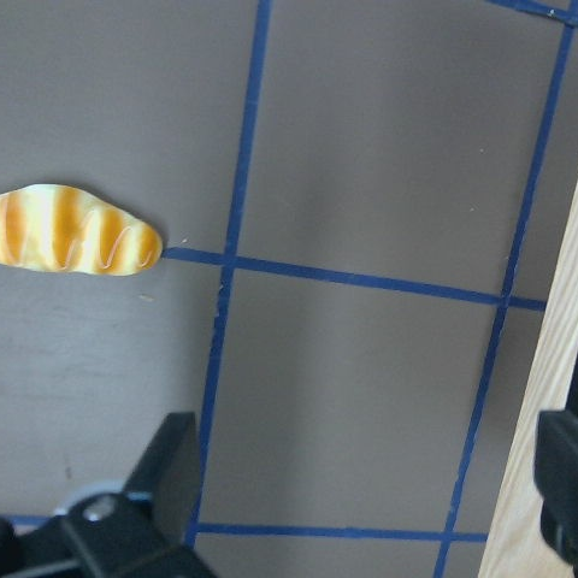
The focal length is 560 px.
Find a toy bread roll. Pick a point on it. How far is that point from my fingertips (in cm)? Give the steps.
Where the fingertips would meet: pixel (365, 424), depth ≈ 15.9 cm
Toy bread roll: pixel (39, 228), depth ≈ 36.9 cm
Forward = object depth − fingertip depth = 36.9 − 15.9 = 21.0 cm
Right of the fingertips ≈ -19.9 cm
Down from the fingertips ≈ -7.7 cm
Distance = √(forward² + right² + down²) = √(21.0² + (-19.9)² + (-7.7)²) = 29.9 cm
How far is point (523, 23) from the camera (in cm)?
43.7
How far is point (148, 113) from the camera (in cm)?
39.8
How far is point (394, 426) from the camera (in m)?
0.494
